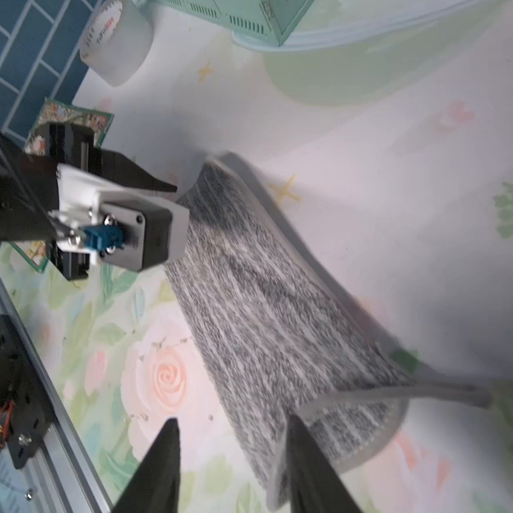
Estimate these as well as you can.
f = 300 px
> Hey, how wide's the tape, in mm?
Approximately 96 millimetres
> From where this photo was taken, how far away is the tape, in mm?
Approximately 369 millimetres
